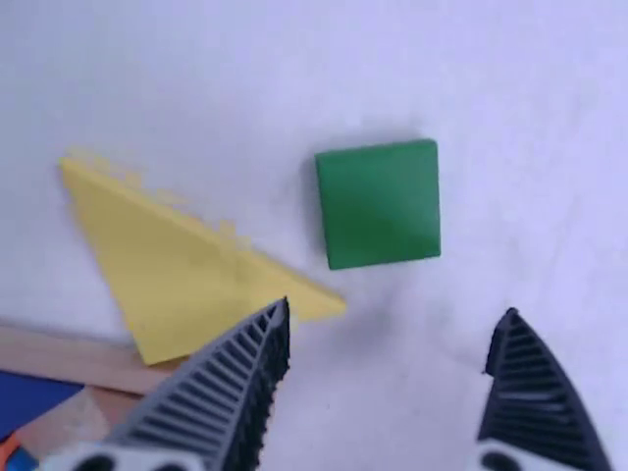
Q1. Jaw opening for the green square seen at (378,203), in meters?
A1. about 0.035 meters

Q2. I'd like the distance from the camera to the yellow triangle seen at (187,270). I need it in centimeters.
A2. about 13.9 centimeters

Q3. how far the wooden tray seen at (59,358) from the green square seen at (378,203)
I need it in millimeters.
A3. about 109 millimeters

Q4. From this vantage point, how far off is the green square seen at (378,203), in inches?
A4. about 5.2 inches

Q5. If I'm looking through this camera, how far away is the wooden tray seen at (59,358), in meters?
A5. about 0.140 meters

